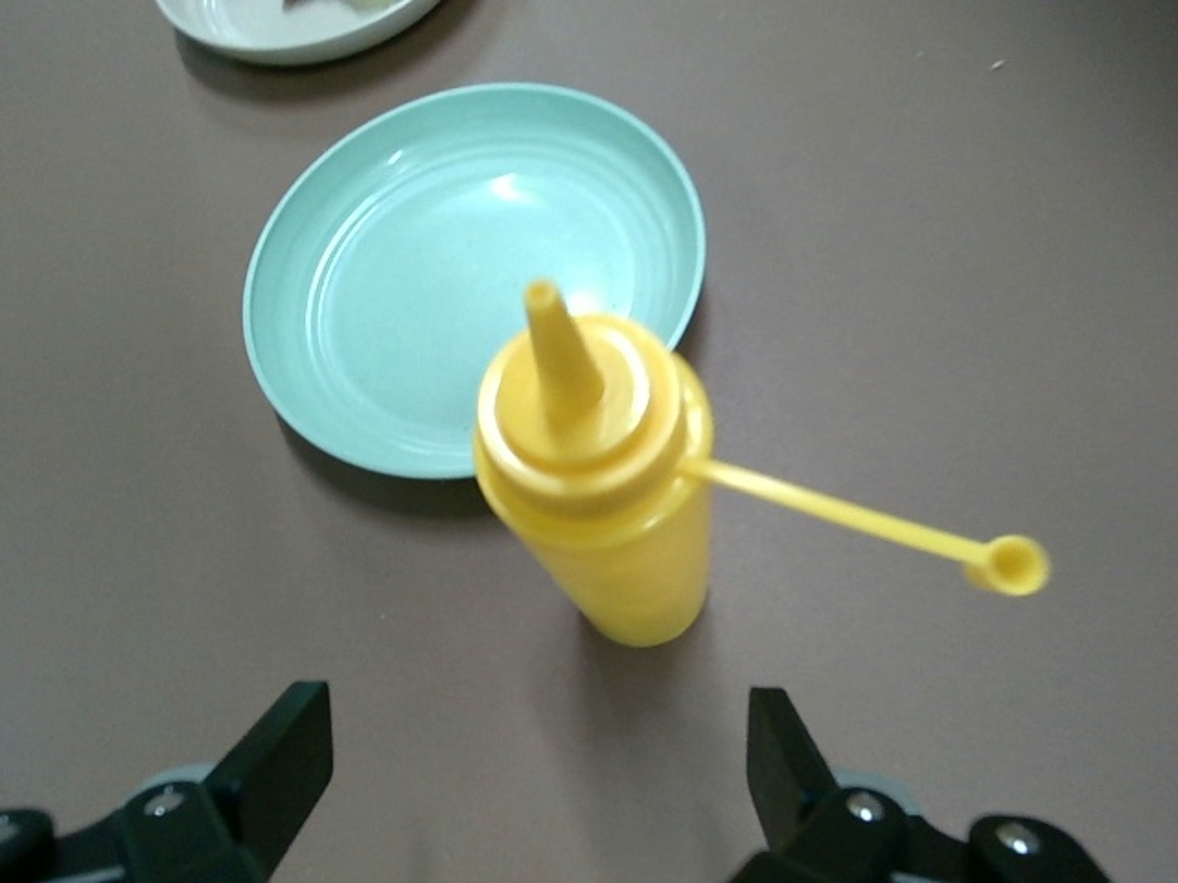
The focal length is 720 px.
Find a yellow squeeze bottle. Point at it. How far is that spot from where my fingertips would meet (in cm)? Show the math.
Where the fingertips would meet: pixel (546, 703), depth ≈ 16.4 cm
Yellow squeeze bottle: pixel (595, 414), depth ≈ 12.5 cm
Forward = object depth − fingertip depth = 12.5 − 16.4 = -3.9 cm
Right of the fingertips ≈ 1.1 cm
Down from the fingertips ≈ -6.5 cm
Distance = √(forward² + right² + down²) = √((-3.9)² + 1.1² + (-6.5)²) = 7.7 cm
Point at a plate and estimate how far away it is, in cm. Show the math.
Location: (398, 256)
Edges: (268, 395), (663, 142)
Span in the image = √((663 − 268)² + (395 − 142)²) = 469 px
Actual span ≈ 19.8 cm
Depth = focal length × actual span ÷ span in the image = 720 × 19.8 ÷ 469 = 30.4 cm
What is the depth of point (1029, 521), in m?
0.254
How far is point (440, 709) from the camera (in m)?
0.256
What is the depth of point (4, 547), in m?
0.306
